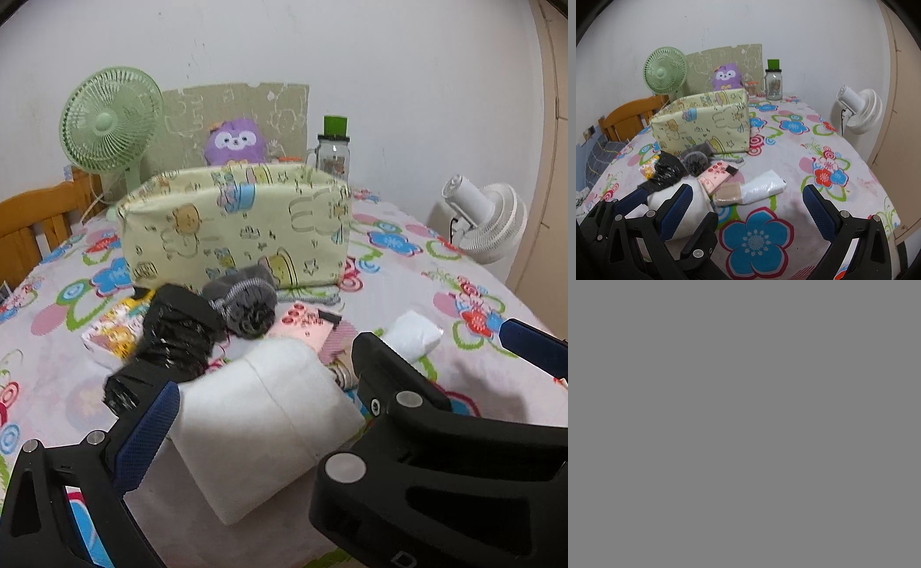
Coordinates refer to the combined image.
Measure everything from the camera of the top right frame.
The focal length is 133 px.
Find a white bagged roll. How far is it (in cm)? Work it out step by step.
Position in the image: (764, 189)
Endpoints: (741, 194), (782, 179)
Span in pixels = sqrt((782 - 741)**2 + (194 - 179)**2) = 44 px
True span ~ 5.7 cm
Distance = focal length * true span / span in pixels = 133 * 5.7 / 44 = 17.2 cm
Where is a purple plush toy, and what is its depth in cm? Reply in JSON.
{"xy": [727, 75], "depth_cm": 53.0}
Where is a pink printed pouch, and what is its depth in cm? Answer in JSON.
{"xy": [717, 175], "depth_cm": 19.9}
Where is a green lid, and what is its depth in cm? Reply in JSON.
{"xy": [773, 64], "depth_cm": 46.7}
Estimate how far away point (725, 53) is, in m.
0.54
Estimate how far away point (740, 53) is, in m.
0.55
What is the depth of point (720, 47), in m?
0.52
